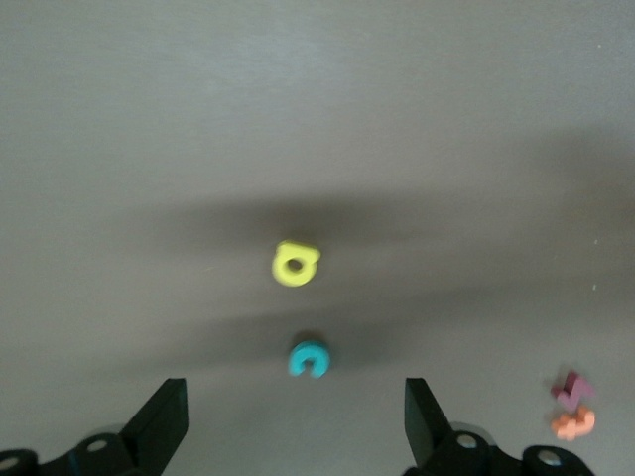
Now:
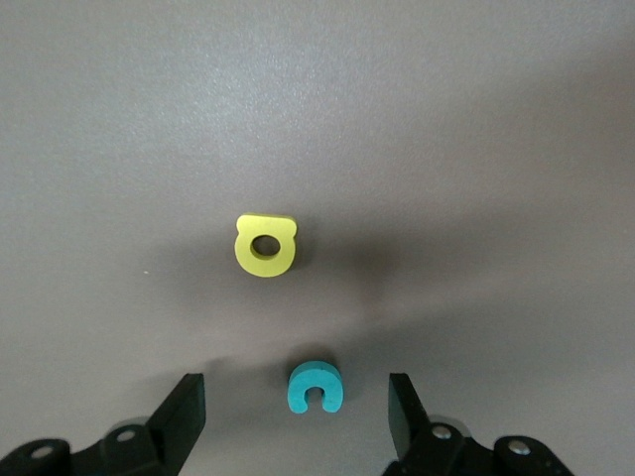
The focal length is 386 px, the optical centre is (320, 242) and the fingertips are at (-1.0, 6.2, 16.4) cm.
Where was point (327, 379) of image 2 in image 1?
[318, 354]
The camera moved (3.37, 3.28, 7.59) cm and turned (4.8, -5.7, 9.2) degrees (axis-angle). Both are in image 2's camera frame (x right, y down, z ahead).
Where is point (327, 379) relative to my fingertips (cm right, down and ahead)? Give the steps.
Same point in image 1: (318, 354)
Lens distortion: small
With the camera's turn undone = (318, 354) rotated by (-4.8, 5.7, -9.2) degrees = (378, 387)
Shift in x = 378 - 327 = 51 px
Pixels from centre = 378 - 320 = 58 px
Depth = (focal length · move right - pixels from centre · move ahead) / shift = (386 · 3.37 - 58 · 7.59) / 51 = (1300.82 - 440.22) / 51 = 860.6 / 51 = 16.9 cm
Right of the camera = (x - centre x) · depth / focal length = (327 - 320) · 16.9 / 386 = 0.3 cm
Down from the camera = (y - centre y) · depth / focal length = (379 - 242) · 16.9 / 386 = 6.0 cm
From the fingertips = (right, down, depth) - fingertips = (0.3, 6.0, 16.9) - (-1.0, 6.2, 16.4) = (1.3, -0.2, 0.5) cm
Would closing now pinch that exact spot? yes
